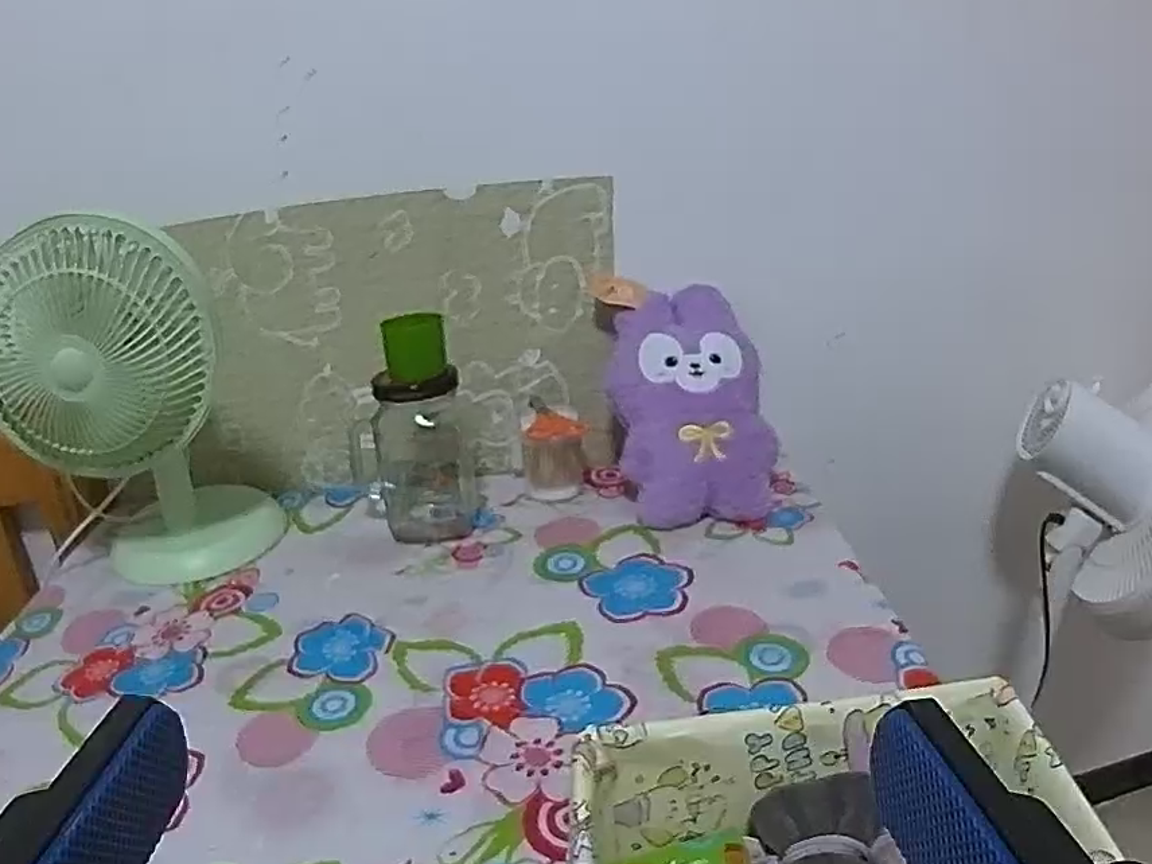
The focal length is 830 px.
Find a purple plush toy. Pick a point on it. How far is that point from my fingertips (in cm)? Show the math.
Where the fingertips would meet: pixel (533, 698), depth ~ 12.9 cm
Purple plush toy: pixel (701, 448), depth ~ 67.8 cm
Ahead = object depth - fingertip depth = 67.8 - 12.9 = 54.9 cm
Right of the fingertips ~ 14.4 cm
Down from the fingertips ~ -5.3 cm
Straight-line distance = sqrt(ahead**2 + right**2 + down**2) = sqrt(54.9**2 + 14.4**2 + (-5.3)**2) = 57.0 cm
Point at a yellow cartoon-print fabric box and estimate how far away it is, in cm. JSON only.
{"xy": [656, 782], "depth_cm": 33.1}
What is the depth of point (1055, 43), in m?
0.66
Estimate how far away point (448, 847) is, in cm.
39.4
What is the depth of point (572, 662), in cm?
53.6
